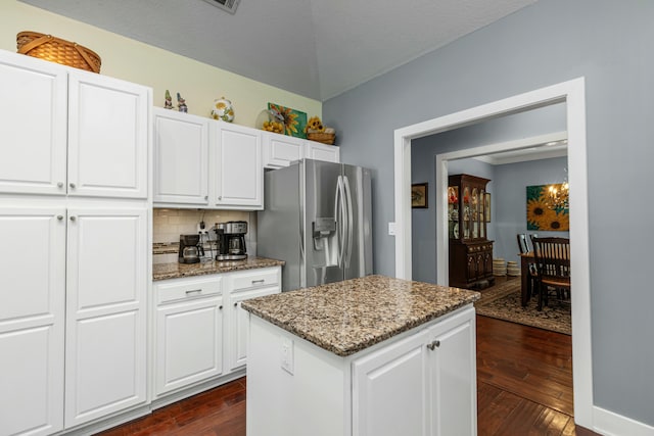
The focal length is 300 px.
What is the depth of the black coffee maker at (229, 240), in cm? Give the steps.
Endpoints: (231, 220), (231, 260)
Physical span ≈ 35.7 cm
Span in the image = 260 - 220 = 40 px
Distance from the camera = focal length * physical span / span in the image = 300 * 35.7 / 40 = 267.8 cm
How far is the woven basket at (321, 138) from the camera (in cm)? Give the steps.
Endpoints: (307, 137), (335, 139)
Physical span ≈ 32.4 cm
Span in the image = sqrt((335 - 307)^2 + (139 - 137)^2) = 28 px
Distance from the camera = focal length * physical span / span in the image = 300 * 32.4 / 28 = 347.1 cm
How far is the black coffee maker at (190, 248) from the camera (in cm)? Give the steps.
Endpoints: (190, 233), (190, 263)
Physical span ≈ 25.2 cm
Span in the image = 263 - 233 = 30 px
Distance from the camera = focal length * physical span / span in the image = 300 * 25.2 / 30 = 252.0 cm
